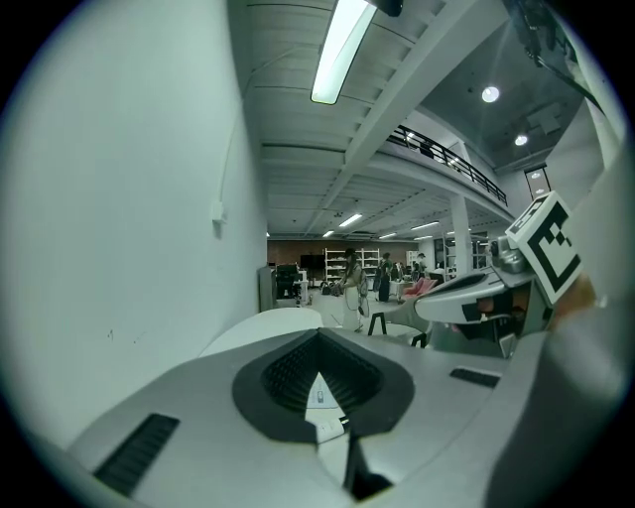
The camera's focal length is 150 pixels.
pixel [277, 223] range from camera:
15.5 feet
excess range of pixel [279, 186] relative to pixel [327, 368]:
8.9 feet
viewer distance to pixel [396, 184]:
9.1 feet
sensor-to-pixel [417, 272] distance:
14.2 feet
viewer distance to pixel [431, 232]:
15.1 feet
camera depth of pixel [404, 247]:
16.7 feet
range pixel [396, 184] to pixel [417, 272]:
10.0 feet
